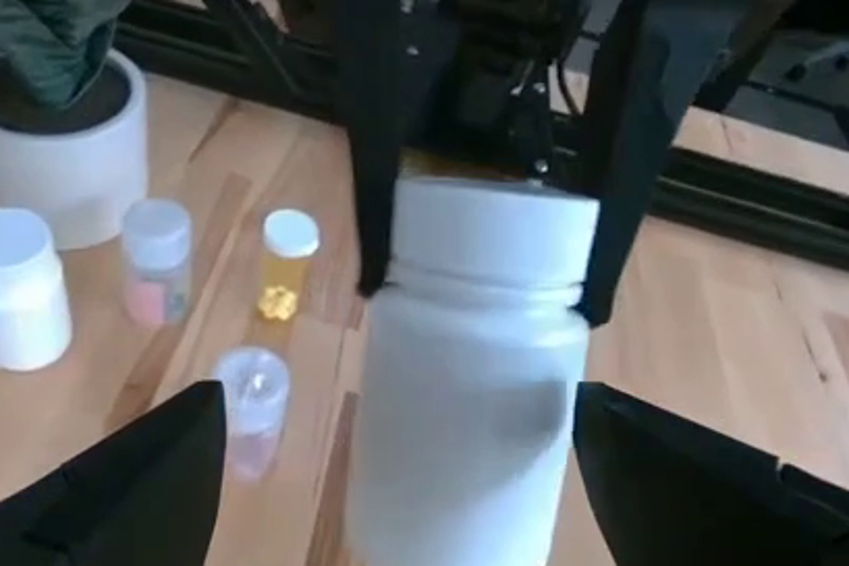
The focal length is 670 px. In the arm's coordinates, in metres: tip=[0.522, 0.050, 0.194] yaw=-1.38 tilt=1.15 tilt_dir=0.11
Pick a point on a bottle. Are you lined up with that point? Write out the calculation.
Bottle: pixel (480, 330)
Going straight down, the gripper lands at: (390, 454)
Gap right in the picture ≈ 0.010 m
Gap up in the picture ≈ 0.010 m
Picture right, in the arm's axes = (cos(yaw), sin(yaw)) = (cos(-1.38), sin(-1.38)) = (0.190, -0.982)
Picture up, in the arm's axes = (-sin(yaw), cos(yaw)) = (0.982, 0.190)
Move = gap right × picture right + gap up × picture up = 0.010 × (0.190, -0.982) + 0.010 × (0.982, 0.190) = (0.012, -0.008) m
Target = tip + move = (0.522, 0.050) + (0.012, -0.008) = (0.534, 0.042) m
Length of the move = √(0.012² + (-0.008)²) = 0.014 m
Lined up (within 0.02 m)? 0.014 < 0.02, so yes
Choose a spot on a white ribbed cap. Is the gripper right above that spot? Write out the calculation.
White ribbed cap: pixel (488, 231)
Going straight down, the gripper lands at: (390, 454)
Gap right in the picture ≈ 0.009 m
Gap up in the picture ≈ 0.020 m
Picture right, in the arm's axes = (cos(yaw), sin(yaw)) = (cos(-1.38), sin(-1.38)) = (0.190, -0.982)
Picture up, in the arm's axes = (-sin(yaw), cos(yaw)) = (0.982, 0.190)
Move = gap right × picture right + gap up × picture up = 0.009 × (0.190, -0.982) + 0.020 × (0.982, 0.190) = (0.021, -0.005) m
Target = tip + move = (0.522, 0.050) + (0.021, -0.005) = (0.543, 0.045) m
Length of the move = √(0.021² + (-0.005)²) = 0.022 m
Lined up (within 0.02 m)? 0.022 ≥ 0.02, so no
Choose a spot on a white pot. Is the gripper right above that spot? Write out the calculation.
White pot: pixel (73, 177)
Going straight down, the gripper lands at: (390, 454)
Gap right in the picture ≈ -0.125 m
Gap up in the picture ≈ 0.207 m
Picture right, in the arm's axes = (cos(yaw), sin(yaw)) = (cos(-1.38), sin(-1.38)) = (0.190, -0.982)
Picture up, in the arm's axes = (-sin(yaw), cos(yaw)) = (0.982, 0.190)
Move = gap right × picture right + gap up × picture up = -0.125 × (0.190, -0.982) + 0.207 × (0.982, 0.190) = (0.180, 0.162) m
Target = tip + move = (0.522, 0.050) + (0.180, 0.162) = (0.702, 0.212) m
Length of the move = √(0.180² + 0.162²) = 0.242 m
Lined up (within 0.02 m)? 0.242 ≥ 0.02, so no
